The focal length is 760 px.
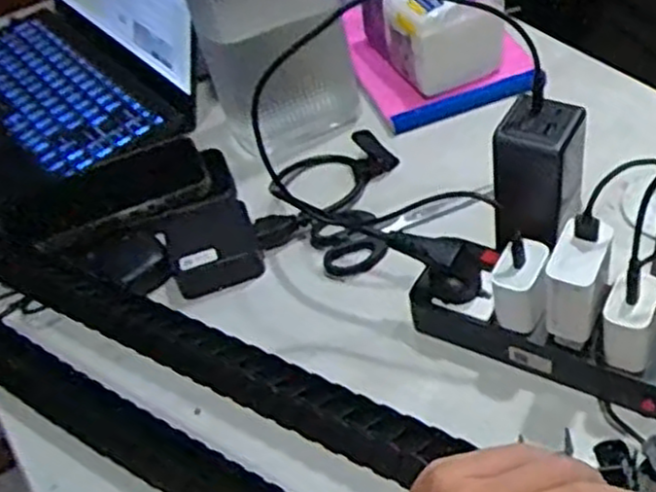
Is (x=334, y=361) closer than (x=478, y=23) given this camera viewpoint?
Yes

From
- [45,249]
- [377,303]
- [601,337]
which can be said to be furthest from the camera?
[45,249]

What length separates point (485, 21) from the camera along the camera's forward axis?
0.703m

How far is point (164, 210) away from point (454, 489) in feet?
1.361

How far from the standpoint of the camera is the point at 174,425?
1.708 feet

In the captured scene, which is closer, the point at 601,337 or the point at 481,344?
the point at 601,337

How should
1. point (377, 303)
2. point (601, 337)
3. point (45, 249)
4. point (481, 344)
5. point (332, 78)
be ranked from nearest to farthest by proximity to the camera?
1. point (601, 337)
2. point (481, 344)
3. point (377, 303)
4. point (45, 249)
5. point (332, 78)

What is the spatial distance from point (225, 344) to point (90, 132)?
392mm

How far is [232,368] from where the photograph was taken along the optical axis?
0.465 m

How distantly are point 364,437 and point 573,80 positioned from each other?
0.480 m

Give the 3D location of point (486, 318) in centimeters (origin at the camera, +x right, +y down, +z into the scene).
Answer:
(10.6, 4.9, 50.2)

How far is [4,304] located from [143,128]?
211 mm

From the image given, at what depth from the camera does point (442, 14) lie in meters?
0.673

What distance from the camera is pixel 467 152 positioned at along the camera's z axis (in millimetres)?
707

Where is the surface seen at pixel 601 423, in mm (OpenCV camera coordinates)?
(174, 114, 471)

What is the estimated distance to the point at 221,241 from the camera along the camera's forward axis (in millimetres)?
619

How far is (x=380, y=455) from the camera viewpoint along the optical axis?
385 mm

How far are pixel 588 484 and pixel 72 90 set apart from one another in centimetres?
67.9

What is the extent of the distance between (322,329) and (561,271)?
209 millimetres

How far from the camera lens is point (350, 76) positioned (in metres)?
0.739

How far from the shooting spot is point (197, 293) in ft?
2.033

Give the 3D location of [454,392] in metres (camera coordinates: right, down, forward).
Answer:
(0.085, 0.097, 0.506)

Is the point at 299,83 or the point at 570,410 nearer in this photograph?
the point at 570,410
